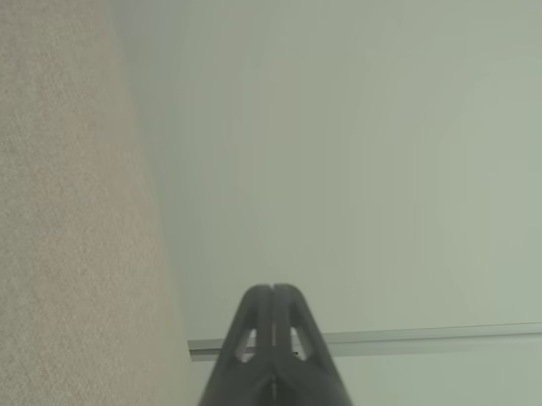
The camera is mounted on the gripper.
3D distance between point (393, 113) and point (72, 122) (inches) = 17.4
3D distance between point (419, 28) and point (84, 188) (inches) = 18.1
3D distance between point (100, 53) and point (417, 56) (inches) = 15.7
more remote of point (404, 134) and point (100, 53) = point (404, 134)
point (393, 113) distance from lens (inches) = 25.0
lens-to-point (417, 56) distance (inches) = 23.7
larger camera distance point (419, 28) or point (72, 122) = point (419, 28)
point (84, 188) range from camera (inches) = 12.2
